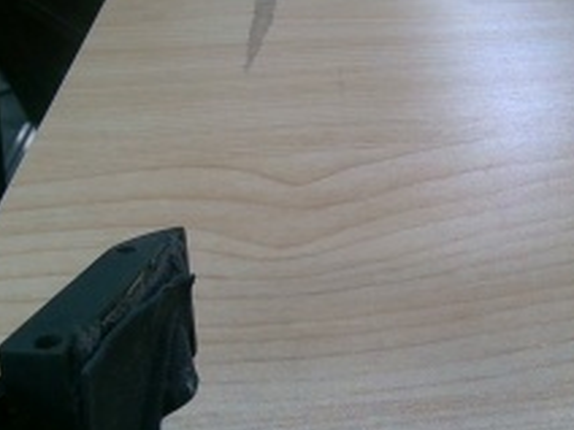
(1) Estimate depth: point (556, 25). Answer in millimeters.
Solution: 227
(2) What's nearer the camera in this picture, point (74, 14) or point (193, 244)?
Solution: point (193, 244)
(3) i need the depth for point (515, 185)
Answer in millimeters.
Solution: 166
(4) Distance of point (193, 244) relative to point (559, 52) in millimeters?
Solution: 152
